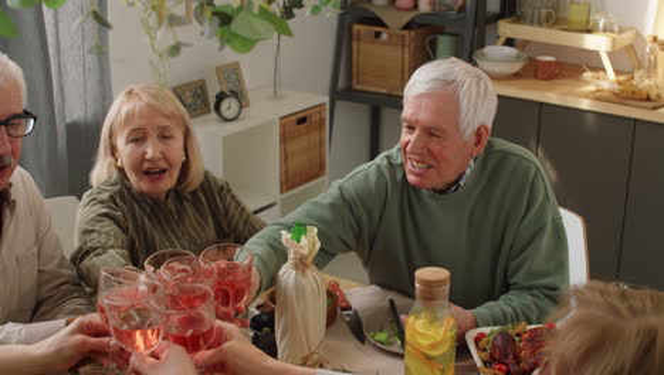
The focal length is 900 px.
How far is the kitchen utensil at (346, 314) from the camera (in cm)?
191.0
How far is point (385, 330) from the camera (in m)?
1.865
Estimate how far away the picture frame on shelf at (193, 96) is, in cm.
372.1
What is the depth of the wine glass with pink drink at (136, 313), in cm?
141.5
